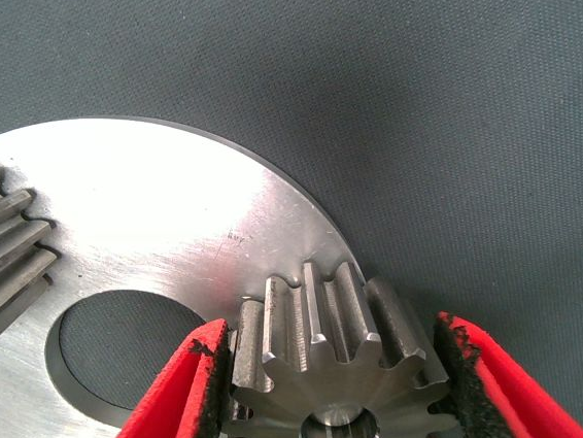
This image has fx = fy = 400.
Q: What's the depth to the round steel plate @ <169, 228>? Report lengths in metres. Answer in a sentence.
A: The round steel plate @ <169, 228> appears at a camera distance of 0.10 metres.
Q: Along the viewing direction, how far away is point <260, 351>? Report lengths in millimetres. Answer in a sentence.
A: Point <260, 351> is at a depth of 84 millimetres.
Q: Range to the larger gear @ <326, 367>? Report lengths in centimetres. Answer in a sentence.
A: The distance from the camera to the larger gear @ <326, 367> is 7 centimetres.
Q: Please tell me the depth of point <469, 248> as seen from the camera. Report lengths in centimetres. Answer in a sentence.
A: The depth of point <469, 248> is 11 centimetres.
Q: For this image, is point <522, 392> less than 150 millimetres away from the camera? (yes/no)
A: yes
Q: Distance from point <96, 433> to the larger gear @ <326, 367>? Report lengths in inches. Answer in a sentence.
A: The Euclidean distance from the larger gear @ <326, 367> to point <96, 433> measures 3 inches.
